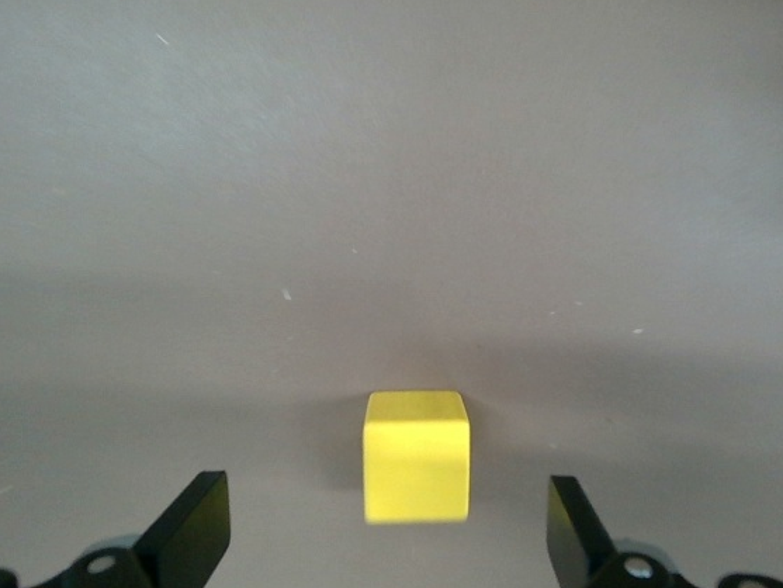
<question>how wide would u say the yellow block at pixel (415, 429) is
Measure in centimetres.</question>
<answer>4.7</answer>
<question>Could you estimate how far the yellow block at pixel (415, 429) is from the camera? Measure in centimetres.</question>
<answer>24.3</answer>
